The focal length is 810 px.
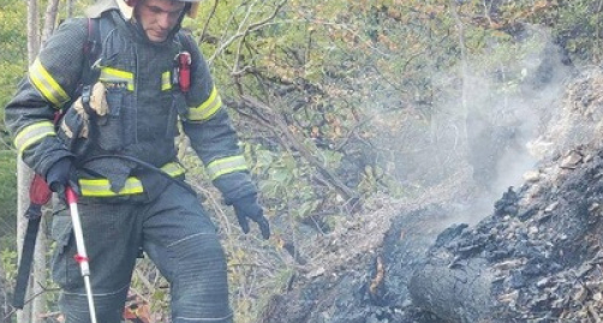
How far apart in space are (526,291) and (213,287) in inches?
65.1

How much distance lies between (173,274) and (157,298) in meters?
1.70

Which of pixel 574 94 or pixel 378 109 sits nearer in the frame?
pixel 574 94

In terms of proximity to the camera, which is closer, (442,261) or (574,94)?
(442,261)

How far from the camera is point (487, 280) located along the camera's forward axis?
373 cm

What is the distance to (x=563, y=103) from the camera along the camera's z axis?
5.99 m

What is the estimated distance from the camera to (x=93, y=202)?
4365mm

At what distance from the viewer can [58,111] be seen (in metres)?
4.41

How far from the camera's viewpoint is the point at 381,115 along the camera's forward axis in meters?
8.20

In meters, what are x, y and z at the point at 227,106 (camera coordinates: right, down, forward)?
(-0.68, -0.50, 7.52)

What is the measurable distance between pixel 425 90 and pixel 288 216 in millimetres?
1889

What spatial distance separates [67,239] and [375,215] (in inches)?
124

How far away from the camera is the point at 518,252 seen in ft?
12.7

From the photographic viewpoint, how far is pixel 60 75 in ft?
14.1

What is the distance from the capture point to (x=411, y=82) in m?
8.06

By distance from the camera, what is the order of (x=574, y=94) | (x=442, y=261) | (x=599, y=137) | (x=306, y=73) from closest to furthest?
1. (x=442, y=261)
2. (x=599, y=137)
3. (x=574, y=94)
4. (x=306, y=73)

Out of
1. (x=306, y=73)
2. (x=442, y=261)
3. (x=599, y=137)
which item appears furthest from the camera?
(x=306, y=73)

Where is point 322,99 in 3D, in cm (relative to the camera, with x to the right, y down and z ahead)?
(21, -61, 799)

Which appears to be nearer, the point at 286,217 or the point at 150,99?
the point at 150,99

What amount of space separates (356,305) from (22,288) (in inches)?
76.1

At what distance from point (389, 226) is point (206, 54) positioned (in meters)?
2.45

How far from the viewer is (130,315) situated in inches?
224

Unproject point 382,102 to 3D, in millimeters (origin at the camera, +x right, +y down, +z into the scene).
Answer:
(816, -590, 8164)
